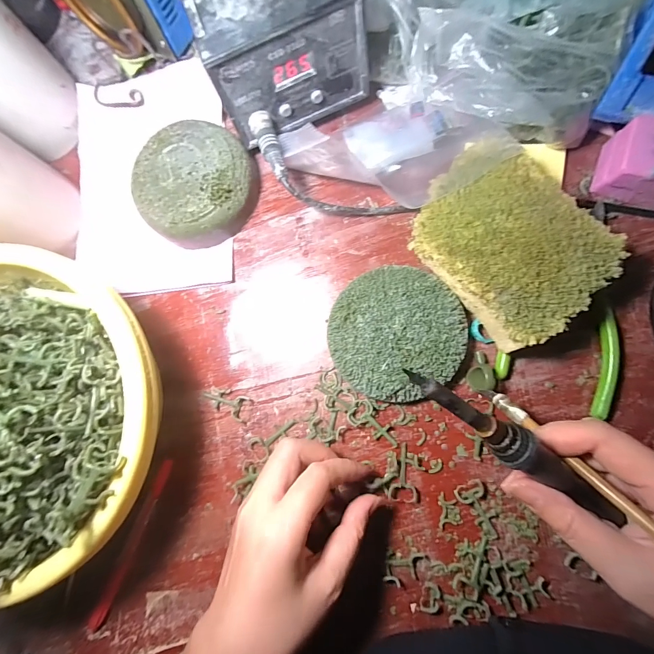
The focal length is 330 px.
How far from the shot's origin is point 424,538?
0.254 metres

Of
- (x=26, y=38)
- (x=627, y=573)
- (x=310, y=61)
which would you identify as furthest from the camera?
(x=26, y=38)

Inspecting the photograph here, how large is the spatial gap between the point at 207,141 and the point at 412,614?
40.5 centimetres

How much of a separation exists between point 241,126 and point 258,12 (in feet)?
0.238

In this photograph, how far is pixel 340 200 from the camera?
0.957ft

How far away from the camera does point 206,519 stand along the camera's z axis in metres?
0.277

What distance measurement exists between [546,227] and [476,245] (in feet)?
0.146

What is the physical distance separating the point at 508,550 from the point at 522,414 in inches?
4.52

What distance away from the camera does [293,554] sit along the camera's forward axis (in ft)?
0.604

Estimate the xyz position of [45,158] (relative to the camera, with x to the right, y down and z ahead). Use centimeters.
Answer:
(-26.2, -15.7, 30.9)

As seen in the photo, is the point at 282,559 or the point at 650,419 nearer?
the point at 282,559

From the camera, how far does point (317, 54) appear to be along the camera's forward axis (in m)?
0.239

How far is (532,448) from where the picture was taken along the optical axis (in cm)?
16.8

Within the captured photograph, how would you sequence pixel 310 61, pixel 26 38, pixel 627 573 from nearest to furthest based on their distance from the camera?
pixel 627 573
pixel 310 61
pixel 26 38

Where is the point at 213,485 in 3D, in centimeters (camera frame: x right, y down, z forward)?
(-9.5, 13.3, 27.8)

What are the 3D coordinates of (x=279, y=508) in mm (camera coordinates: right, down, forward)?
(-29, 109, 198)

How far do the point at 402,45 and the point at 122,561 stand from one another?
47.9cm

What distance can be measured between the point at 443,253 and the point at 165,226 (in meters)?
0.224

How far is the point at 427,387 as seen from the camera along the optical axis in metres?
0.156

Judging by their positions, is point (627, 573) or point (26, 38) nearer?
point (627, 573)

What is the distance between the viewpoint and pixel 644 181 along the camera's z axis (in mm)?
234

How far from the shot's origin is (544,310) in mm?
219

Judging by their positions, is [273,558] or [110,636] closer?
[273,558]
